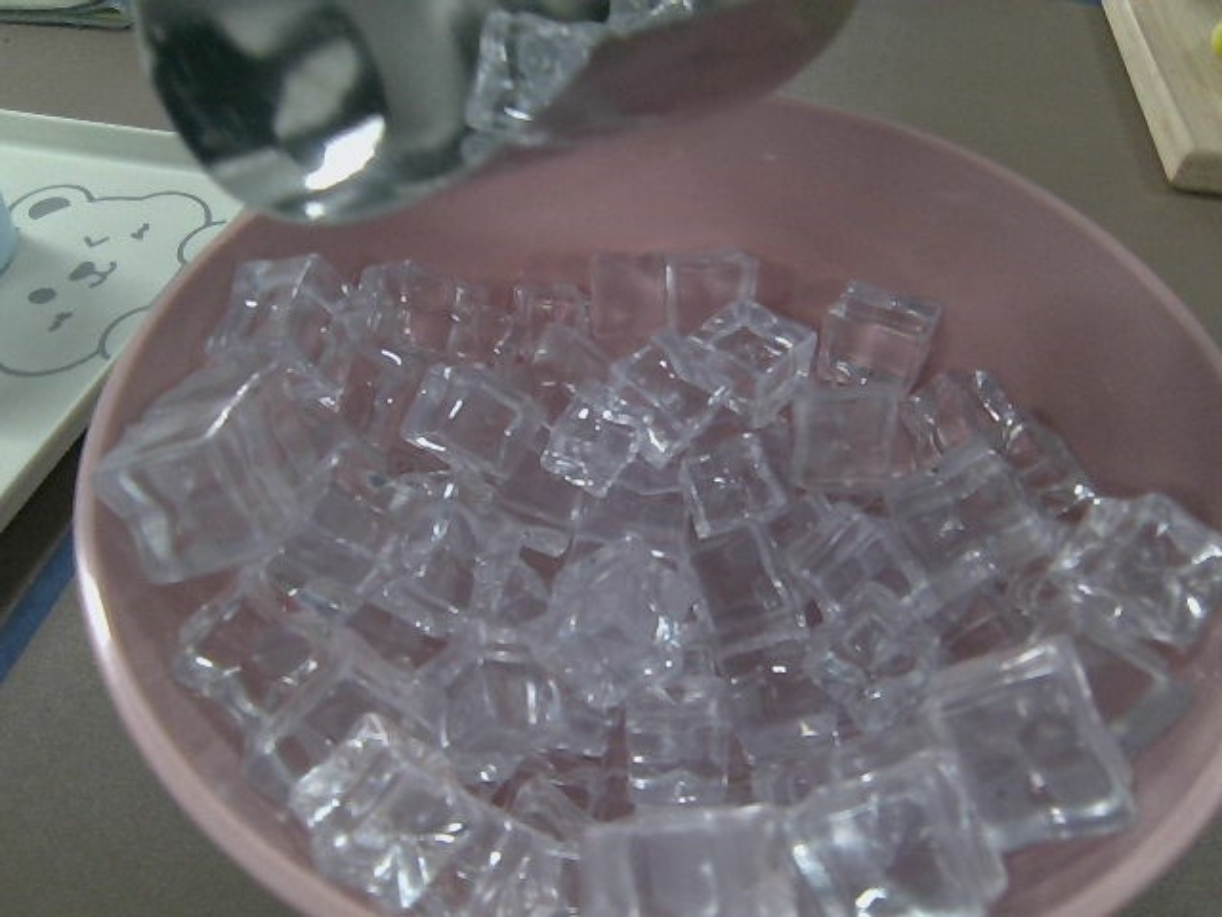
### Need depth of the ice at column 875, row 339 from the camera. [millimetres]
221

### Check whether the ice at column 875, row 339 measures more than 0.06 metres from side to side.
No.

